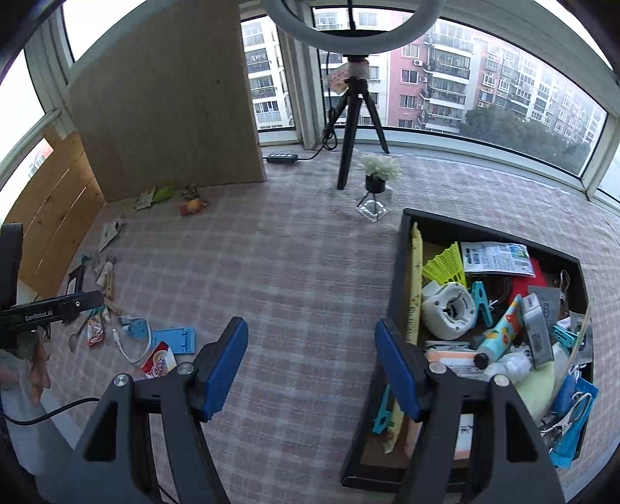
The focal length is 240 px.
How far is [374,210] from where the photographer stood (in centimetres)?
34.2

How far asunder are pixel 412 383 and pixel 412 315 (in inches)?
6.67

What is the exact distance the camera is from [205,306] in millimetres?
300

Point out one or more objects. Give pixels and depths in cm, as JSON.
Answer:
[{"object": "yellow shuttlecock", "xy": [446, 268], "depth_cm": 24.0}, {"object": "patterned tube", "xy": [502, 330], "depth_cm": 17.3}]

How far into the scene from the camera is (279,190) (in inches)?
16.05

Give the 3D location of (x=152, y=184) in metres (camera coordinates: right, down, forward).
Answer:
(-0.377, -0.176, 0.459)

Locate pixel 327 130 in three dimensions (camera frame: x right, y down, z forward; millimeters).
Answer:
(29, -221, 368)

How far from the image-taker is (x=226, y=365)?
0.084m

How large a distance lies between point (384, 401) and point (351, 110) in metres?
0.391

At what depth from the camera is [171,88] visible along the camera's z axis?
0.971 ft

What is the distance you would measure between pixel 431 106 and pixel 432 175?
17.1 cm

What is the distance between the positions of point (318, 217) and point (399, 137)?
0.936ft

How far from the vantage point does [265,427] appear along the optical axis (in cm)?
21.0

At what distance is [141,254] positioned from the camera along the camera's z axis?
37.3cm

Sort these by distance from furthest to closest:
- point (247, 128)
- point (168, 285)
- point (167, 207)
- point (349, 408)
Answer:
point (167, 207)
point (247, 128)
point (168, 285)
point (349, 408)

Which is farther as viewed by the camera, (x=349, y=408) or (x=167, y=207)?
(x=167, y=207)

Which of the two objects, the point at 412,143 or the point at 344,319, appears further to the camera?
the point at 412,143

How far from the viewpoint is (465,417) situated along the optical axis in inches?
5.77
